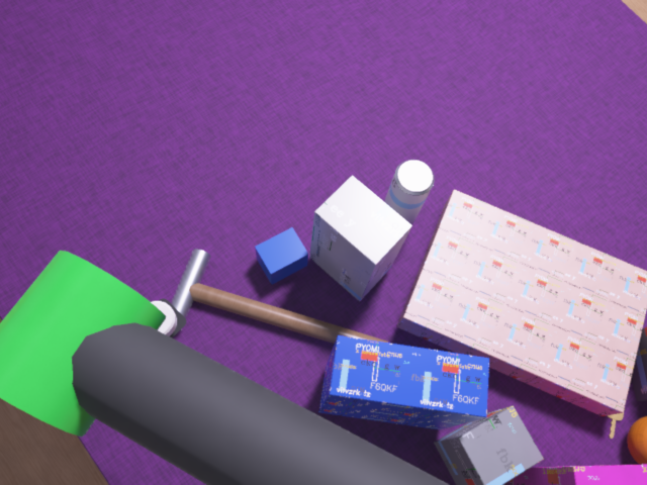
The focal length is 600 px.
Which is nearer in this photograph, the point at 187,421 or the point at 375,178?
the point at 187,421

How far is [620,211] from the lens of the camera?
93.2 cm

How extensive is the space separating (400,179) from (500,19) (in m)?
0.472

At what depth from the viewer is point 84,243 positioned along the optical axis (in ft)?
2.829

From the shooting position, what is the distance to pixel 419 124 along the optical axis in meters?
0.966

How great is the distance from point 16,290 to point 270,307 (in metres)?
0.341

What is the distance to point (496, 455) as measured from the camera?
2.205 ft

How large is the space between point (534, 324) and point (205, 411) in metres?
0.591

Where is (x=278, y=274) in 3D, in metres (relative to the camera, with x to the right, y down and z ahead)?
(-0.061, 0.044, 0.829)

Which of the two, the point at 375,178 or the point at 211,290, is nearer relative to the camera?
the point at 211,290

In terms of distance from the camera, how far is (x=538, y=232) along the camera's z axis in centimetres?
84.7

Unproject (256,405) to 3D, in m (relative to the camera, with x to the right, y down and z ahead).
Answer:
(-0.036, 0.087, 0.323)

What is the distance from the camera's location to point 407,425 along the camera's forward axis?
79.7cm

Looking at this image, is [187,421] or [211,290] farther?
[211,290]

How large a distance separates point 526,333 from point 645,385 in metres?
0.187

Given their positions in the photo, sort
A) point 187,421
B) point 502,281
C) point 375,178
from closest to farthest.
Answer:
point 187,421 → point 502,281 → point 375,178

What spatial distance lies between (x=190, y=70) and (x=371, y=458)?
807 mm

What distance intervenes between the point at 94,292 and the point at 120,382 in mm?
55

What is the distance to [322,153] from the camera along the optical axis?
3.072ft

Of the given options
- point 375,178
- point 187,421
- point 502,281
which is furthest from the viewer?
point 375,178

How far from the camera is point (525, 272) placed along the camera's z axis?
2.704 feet

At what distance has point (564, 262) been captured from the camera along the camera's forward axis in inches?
32.81

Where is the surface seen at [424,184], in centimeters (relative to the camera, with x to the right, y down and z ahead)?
(13.1, -7.6, 77.7)
